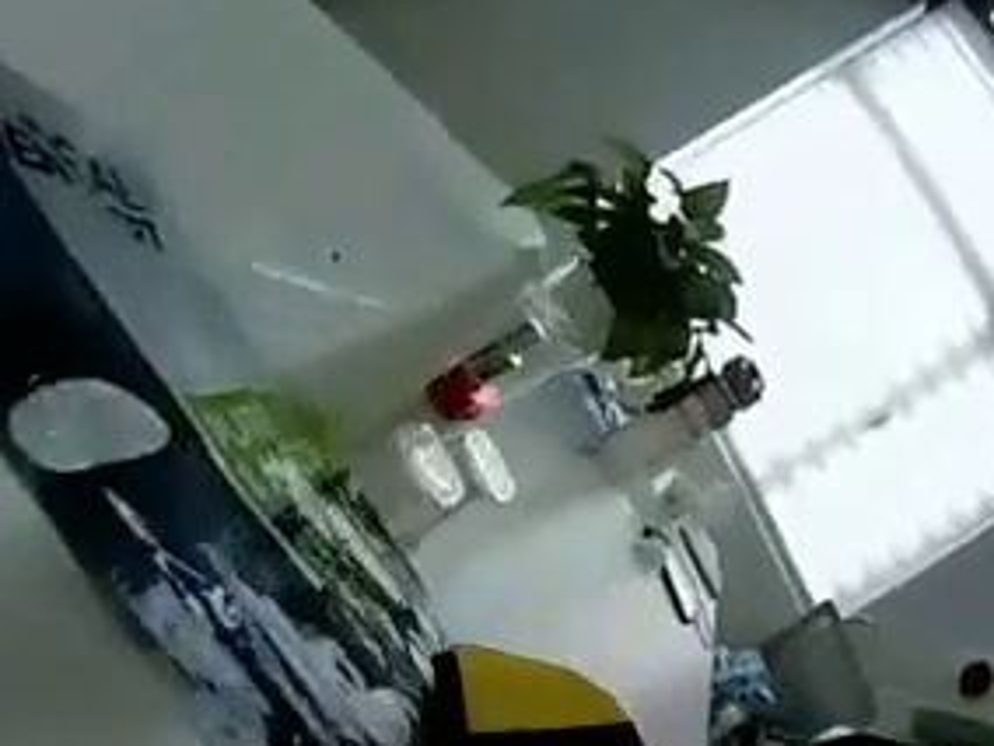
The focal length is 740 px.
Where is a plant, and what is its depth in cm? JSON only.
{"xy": [652, 229], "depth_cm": 105.8}
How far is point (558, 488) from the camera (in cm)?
75.5
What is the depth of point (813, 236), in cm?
231.5
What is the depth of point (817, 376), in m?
2.256
